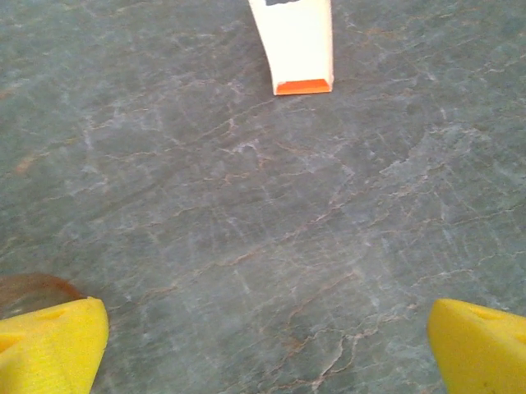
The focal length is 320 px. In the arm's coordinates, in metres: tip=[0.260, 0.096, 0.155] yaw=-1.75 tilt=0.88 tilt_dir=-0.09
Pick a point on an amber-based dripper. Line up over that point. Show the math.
Amber-based dripper: at (26, 293)
Spot straight below the gripper: (290, 328)
Gap right in the picture ≈ -0.203 m
Gap up in the picture ≈ 0.025 m
Picture right, in the arm's axes = (cos(yaw), sin(yaw)) = (cos(-1.75), sin(-1.75)) = (-0.178, -0.984)
Picture up, in the arm's axes = (-sin(yaw), cos(yaw)) = (0.984, -0.178)
Move = gap right × picture right + gap up × picture up = -0.203 × (-0.178, -0.984) + 0.025 × (0.984, -0.178) = (0.061, 0.195) m
Goal = tip + move = (0.260, 0.096) + (0.061, 0.195) = (0.321, 0.291) m
Length of the move = √(0.061² + 0.195²) = 0.204 m
Lined up before the move (within 0.02 m)? 0.204 ≥ 0.02, so no
